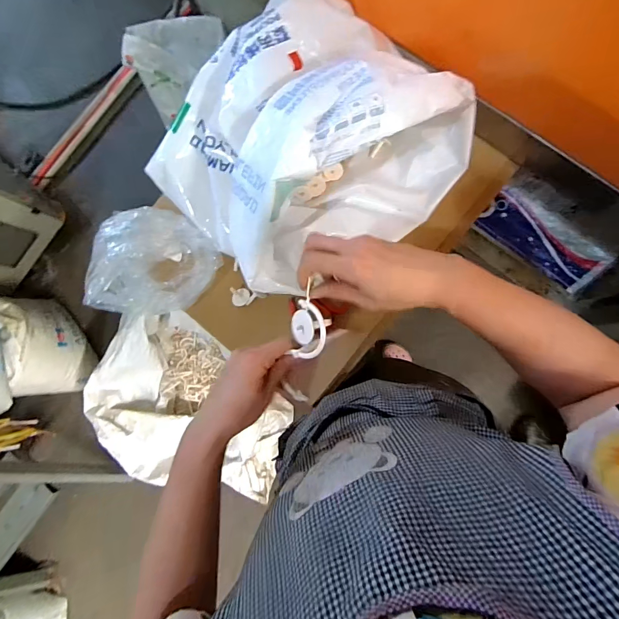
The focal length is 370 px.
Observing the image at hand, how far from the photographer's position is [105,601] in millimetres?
1504

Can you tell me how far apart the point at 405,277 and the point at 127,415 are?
122.3 centimetres

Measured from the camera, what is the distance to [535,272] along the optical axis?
114.3 cm

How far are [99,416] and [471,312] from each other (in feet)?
4.204

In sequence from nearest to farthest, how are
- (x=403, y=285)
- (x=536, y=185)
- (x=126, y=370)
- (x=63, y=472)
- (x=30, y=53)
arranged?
1. (x=403, y=285)
2. (x=536, y=185)
3. (x=126, y=370)
4. (x=63, y=472)
5. (x=30, y=53)

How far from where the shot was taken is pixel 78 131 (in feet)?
5.068

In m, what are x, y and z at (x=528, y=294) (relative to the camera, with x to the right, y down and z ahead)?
(0.205, -0.014, 0.350)

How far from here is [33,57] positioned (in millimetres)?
1673

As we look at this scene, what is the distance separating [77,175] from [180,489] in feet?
5.277

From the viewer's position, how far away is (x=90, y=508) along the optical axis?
1.470 metres

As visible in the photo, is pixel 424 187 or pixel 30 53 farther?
pixel 30 53

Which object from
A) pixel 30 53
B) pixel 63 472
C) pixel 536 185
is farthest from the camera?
pixel 30 53

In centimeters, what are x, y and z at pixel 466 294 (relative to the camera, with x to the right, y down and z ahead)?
(14.3, -1.3, 34.1)

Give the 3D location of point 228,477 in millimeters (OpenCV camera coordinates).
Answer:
(-281, 583, 1291)

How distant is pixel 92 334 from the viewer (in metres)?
1.551

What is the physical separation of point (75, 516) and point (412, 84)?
177.4cm

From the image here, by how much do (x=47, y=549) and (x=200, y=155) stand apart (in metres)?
1.559

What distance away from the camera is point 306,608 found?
0.850 feet

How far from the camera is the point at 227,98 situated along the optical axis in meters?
0.548

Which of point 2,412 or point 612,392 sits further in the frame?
point 2,412

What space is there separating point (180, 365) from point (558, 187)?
1344mm

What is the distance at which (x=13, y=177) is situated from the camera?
1355mm

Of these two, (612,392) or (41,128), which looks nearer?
(612,392)
